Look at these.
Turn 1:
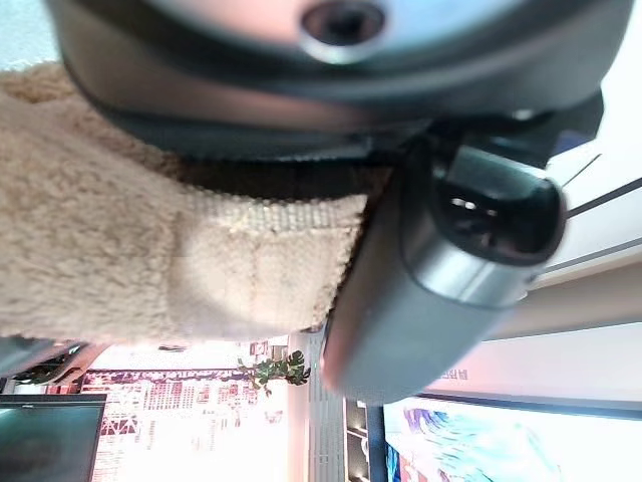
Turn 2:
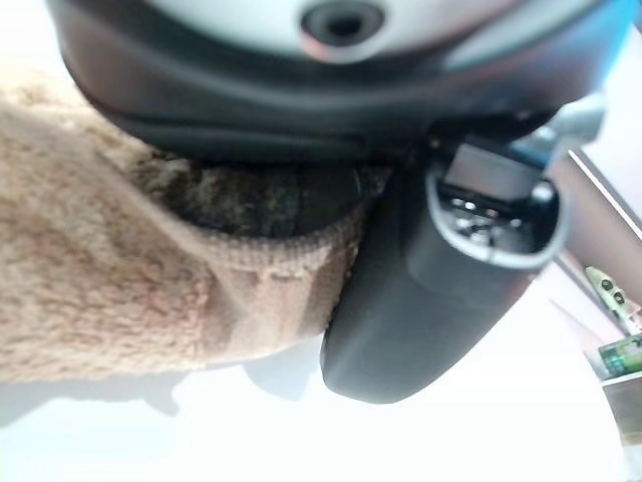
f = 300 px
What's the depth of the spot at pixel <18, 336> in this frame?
66 mm.
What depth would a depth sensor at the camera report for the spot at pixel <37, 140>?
61 mm.
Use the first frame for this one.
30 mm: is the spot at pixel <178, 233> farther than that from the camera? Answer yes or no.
Yes.
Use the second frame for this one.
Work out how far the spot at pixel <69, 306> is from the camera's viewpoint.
68 mm.
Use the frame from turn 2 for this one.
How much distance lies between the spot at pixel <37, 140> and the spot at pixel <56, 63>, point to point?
94 mm.
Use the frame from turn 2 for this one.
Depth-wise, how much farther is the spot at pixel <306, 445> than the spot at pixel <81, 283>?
61 mm.
